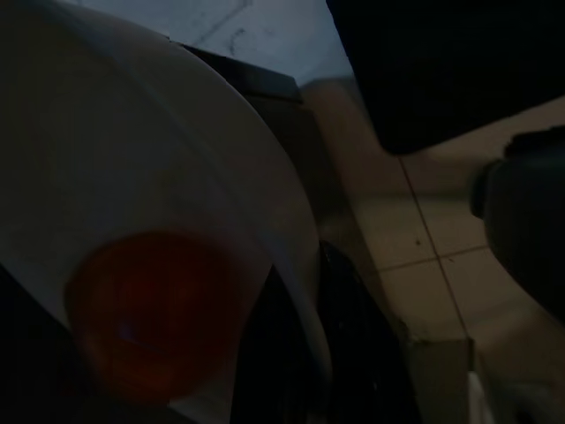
Question: nearer the camera? the spot at pixel (x=370, y=132) or the spot at pixel (x=154, y=329)
Answer: The spot at pixel (x=154, y=329)

Question: Estimate the real-world distance between the spot at pixel (x=428, y=223) and the spot at pixel (x=433, y=271). Use cm. Round it. Write numbers in words.
Answer: Nine centimetres

Question: Work out how far the spot at pixel (x=362, y=113) is from the camera's viewpoint. Use cm. Round it. Write numbers in words.
Answer: Sixty-five centimetres

